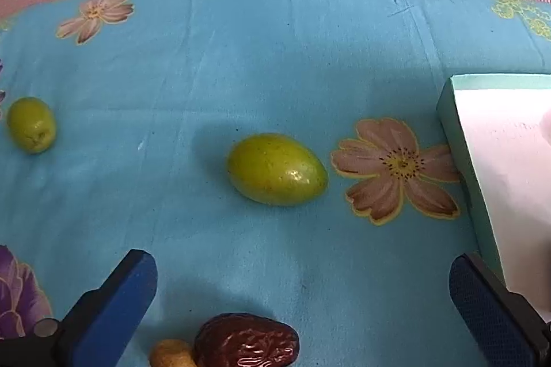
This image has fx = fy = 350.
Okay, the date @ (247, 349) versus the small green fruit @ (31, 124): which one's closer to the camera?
The date.
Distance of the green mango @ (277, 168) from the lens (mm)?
About 174 millimetres.
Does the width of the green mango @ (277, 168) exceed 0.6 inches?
Yes.
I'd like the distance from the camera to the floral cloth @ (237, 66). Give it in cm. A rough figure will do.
About 25 centimetres.
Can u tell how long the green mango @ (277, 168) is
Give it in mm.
About 54 millimetres.
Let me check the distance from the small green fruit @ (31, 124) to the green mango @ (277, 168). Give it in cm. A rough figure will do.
About 18 centimetres.
